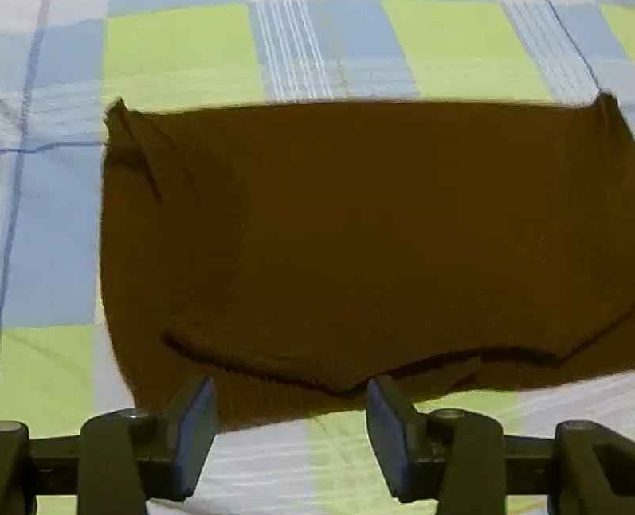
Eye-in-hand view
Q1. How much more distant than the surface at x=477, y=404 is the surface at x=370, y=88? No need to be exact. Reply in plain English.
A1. Depth difference is 14cm.

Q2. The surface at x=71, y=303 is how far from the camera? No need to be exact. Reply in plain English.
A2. Estimated at 41cm.

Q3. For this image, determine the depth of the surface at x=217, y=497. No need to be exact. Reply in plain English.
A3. I'd estimate 35cm.

